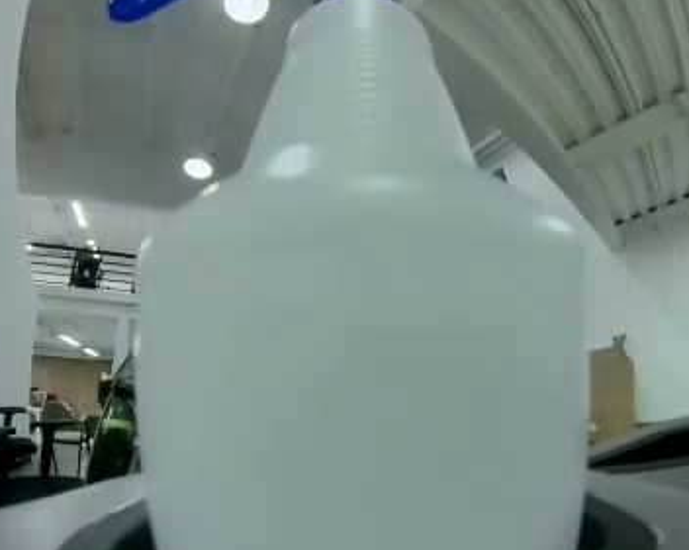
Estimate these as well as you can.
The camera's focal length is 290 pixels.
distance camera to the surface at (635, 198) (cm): 235
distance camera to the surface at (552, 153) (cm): 173
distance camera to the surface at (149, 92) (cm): 427
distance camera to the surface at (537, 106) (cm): 162
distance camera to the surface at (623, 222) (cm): 280
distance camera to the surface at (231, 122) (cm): 513
